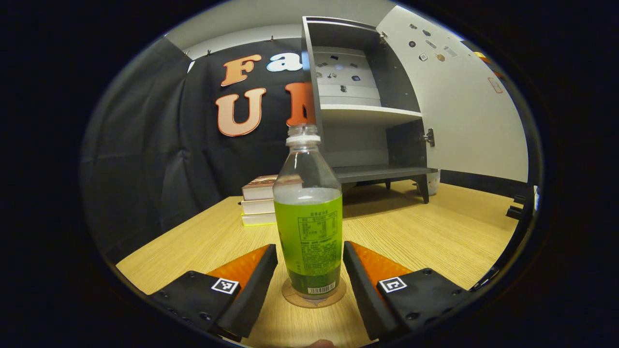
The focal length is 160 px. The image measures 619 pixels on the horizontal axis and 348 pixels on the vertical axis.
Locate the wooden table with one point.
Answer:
(435,241)

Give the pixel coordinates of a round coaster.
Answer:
[308,303]

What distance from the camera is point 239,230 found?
1.174ft

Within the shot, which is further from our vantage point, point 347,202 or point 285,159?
point 285,159

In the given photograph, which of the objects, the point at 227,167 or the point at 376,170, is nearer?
the point at 376,170

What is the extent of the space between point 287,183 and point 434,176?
1.904 feet

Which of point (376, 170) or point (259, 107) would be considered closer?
point (376, 170)

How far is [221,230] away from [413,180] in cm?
58.5

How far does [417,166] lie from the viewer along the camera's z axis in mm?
416

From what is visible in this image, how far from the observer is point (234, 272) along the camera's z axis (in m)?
0.082

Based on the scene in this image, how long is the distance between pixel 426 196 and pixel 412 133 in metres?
0.249

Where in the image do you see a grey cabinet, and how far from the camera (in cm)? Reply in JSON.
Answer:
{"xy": [367, 111], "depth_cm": 35.3}

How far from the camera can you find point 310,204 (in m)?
0.106

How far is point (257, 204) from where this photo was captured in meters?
0.391

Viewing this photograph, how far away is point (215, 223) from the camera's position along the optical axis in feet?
1.298

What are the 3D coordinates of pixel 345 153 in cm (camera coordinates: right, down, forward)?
(14.8, -10.2, 61.0)

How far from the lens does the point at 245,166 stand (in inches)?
30.75

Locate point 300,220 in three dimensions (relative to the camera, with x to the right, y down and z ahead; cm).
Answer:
(-0.6, 3.7, 10.8)

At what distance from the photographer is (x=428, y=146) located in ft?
1.179

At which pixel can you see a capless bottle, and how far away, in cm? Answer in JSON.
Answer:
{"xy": [308, 227], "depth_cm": 10.8}

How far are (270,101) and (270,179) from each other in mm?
524
